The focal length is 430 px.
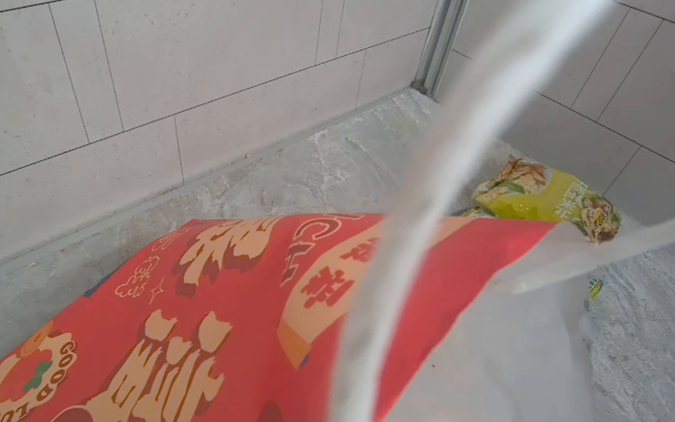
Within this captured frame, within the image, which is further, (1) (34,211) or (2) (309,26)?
(2) (309,26)

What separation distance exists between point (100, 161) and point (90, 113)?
52 millimetres

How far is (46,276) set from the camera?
365 millimetres

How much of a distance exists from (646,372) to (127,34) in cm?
55.7

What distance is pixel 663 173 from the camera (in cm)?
64.6

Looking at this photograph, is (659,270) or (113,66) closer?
(113,66)

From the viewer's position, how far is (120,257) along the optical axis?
39.4 centimetres

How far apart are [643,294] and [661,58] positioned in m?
0.296

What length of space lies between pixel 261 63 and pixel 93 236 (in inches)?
10.51

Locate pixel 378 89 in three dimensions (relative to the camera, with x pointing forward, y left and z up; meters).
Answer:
(0.707, -0.059, 0.173)

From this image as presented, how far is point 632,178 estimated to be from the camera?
67.4cm

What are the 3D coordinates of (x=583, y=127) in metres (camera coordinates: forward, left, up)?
(0.701, -0.357, 0.109)

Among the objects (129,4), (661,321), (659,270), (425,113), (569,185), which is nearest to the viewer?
(129,4)

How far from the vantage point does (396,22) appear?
2.143 ft

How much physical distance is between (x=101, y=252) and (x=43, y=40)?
179 mm

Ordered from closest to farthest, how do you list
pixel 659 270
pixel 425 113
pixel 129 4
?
pixel 129 4 < pixel 659 270 < pixel 425 113

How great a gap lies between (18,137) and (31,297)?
5.47 inches

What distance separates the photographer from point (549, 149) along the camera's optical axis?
747 mm

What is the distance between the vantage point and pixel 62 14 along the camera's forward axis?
349 millimetres

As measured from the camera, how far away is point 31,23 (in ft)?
1.103

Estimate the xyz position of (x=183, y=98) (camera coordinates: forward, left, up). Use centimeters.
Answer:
(46.9, 17.1, 11.4)

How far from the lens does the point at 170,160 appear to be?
0.497 meters

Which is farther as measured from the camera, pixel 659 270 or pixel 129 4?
pixel 659 270
